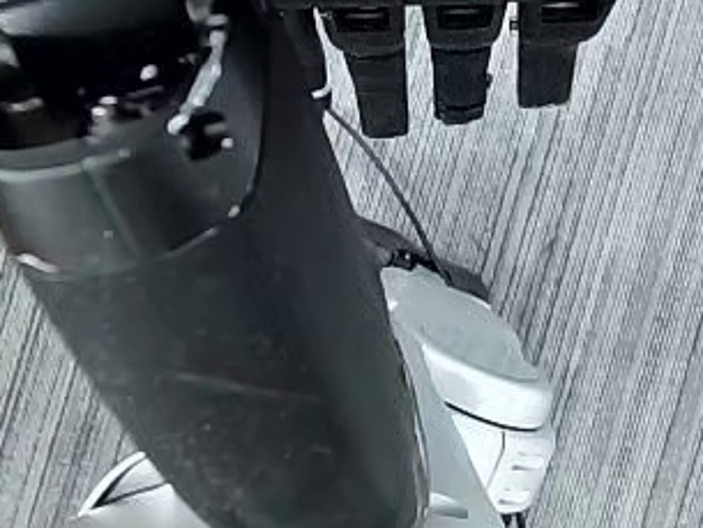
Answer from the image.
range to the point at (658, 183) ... 53cm
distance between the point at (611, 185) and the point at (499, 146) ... 9cm
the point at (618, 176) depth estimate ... 54cm
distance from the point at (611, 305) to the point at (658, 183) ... 10cm
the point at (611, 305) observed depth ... 54cm
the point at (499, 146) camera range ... 55cm
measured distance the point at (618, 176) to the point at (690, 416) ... 19cm
